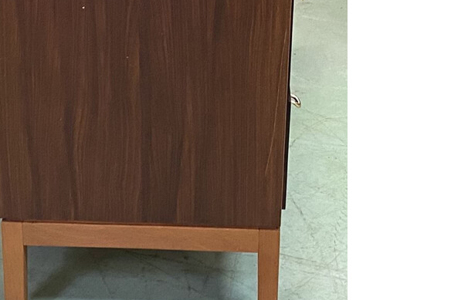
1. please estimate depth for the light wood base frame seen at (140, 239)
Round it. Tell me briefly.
Approximately 2.1 m.
